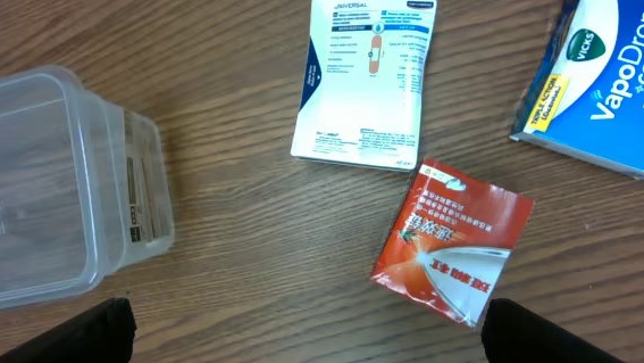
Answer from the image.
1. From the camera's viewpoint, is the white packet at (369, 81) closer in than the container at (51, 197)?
Yes
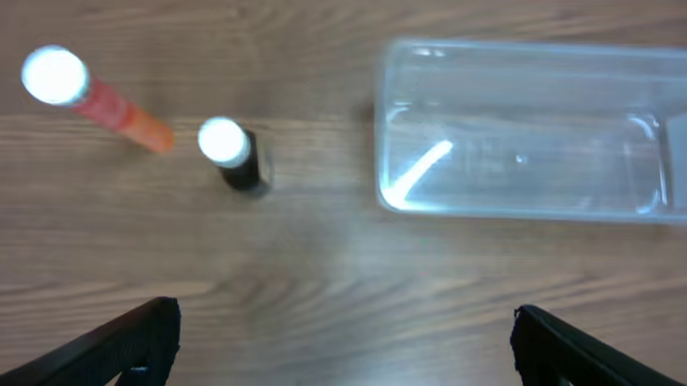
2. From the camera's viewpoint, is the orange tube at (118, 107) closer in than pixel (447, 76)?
Yes
